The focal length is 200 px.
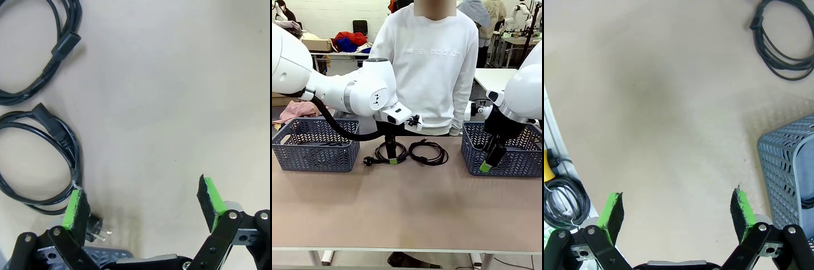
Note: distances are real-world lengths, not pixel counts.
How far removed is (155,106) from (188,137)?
0.05m

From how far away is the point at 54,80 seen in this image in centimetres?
22.3

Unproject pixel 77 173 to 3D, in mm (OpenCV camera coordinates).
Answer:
(-69, 46, 234)

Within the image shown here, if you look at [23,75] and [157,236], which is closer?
[23,75]

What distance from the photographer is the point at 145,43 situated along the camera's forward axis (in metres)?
0.21

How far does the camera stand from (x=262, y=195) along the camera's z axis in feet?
0.83

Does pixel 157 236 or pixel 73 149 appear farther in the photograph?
pixel 157 236

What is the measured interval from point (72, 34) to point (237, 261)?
0.43 metres

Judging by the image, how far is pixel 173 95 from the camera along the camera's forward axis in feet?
0.73

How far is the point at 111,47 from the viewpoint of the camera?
0.21m

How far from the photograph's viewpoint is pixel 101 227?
0.871 feet

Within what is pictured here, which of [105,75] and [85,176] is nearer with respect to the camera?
[105,75]

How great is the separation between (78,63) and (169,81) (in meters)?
0.10

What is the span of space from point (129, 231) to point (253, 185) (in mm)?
192

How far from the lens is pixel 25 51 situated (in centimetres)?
21.3

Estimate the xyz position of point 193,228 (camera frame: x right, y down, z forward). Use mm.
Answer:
(86, 139, 273)

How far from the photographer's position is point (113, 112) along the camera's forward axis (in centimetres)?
23.1

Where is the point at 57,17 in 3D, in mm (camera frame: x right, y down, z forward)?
(-88, -130, 189)

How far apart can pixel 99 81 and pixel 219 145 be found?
0.529 feet

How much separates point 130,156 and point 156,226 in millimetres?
116

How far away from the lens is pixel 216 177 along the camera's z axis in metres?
0.25
